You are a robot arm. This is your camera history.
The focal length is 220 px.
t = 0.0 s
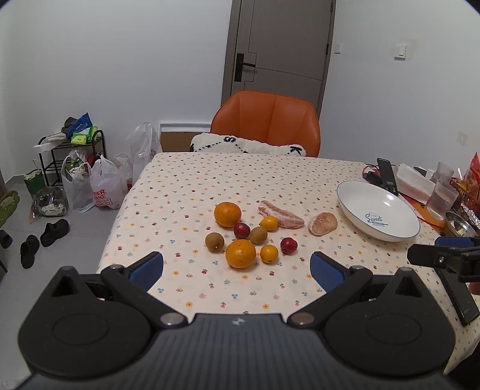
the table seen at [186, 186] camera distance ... 45 centimetres
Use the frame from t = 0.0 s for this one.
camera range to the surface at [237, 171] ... 53 centimetres
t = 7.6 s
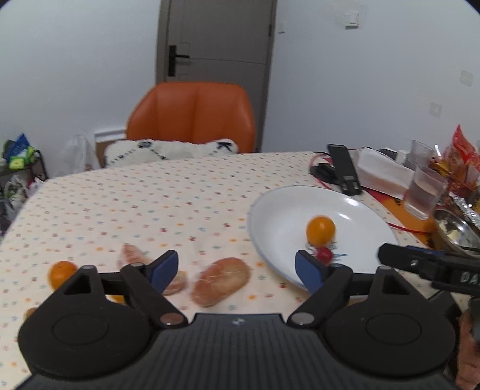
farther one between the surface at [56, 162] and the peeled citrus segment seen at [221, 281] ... the surface at [56, 162]
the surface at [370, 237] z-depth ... 28 centimetres
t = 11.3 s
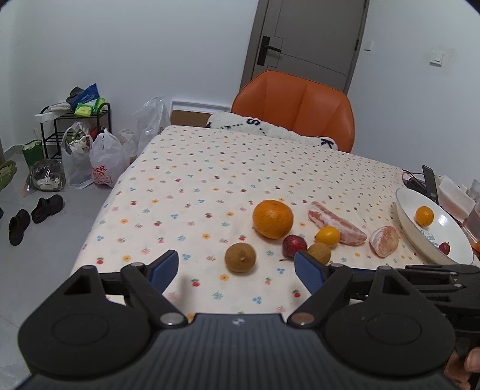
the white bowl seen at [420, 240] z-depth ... 24 centimetres
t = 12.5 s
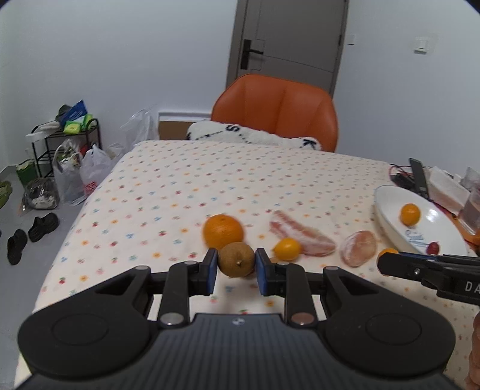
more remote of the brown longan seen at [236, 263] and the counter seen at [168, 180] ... the counter
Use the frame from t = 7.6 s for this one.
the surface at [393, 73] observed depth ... 66 centimetres
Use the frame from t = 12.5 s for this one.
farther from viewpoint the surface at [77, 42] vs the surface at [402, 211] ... the surface at [77, 42]
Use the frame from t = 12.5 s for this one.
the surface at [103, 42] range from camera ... 110 centimetres
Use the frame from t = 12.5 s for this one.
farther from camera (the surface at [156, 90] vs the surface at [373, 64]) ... the surface at [156, 90]
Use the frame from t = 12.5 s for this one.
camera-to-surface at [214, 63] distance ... 138 centimetres
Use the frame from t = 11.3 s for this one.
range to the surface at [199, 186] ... 29 centimetres
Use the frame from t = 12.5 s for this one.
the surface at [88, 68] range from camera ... 118 centimetres
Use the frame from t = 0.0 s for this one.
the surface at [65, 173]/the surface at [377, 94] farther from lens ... the surface at [65, 173]
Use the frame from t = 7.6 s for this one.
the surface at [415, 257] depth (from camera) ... 13 centimetres
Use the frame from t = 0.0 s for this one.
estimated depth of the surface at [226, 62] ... 148 centimetres
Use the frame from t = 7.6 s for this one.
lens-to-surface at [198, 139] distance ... 79 centimetres
